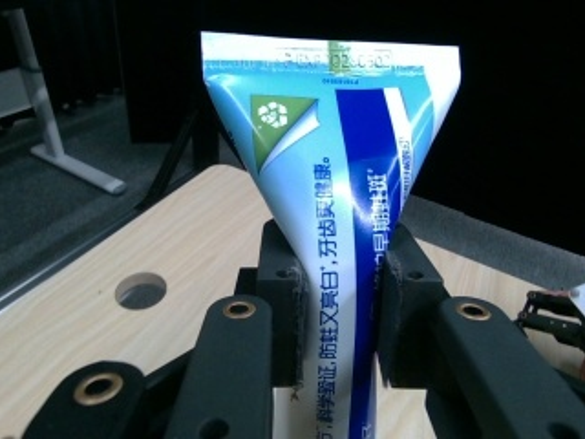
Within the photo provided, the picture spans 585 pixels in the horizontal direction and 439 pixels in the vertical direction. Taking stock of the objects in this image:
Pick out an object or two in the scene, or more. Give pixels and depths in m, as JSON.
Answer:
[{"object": "tube", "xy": [339, 227], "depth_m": 0.084}]

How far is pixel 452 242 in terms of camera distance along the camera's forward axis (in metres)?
1.521

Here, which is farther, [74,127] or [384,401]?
[74,127]

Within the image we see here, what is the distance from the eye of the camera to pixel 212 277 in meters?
0.425

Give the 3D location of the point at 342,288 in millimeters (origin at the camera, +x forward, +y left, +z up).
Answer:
(86, -11, -15)

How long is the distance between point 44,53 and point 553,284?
247.3 centimetres

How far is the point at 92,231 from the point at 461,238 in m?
1.386

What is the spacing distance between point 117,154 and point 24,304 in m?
1.629

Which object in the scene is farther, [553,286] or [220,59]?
[553,286]

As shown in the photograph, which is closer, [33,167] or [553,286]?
[553,286]

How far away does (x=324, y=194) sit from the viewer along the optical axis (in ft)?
0.276

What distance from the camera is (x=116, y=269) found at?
417mm

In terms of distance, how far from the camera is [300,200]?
85 millimetres

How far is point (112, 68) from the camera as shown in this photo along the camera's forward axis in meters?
2.341

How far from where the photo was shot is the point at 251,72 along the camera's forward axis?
8.7 cm

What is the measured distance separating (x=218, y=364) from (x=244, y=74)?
61 millimetres

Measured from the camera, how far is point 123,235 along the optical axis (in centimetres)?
46.2

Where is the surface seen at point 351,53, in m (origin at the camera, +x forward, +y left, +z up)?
(0.091, -0.014, 0.038)
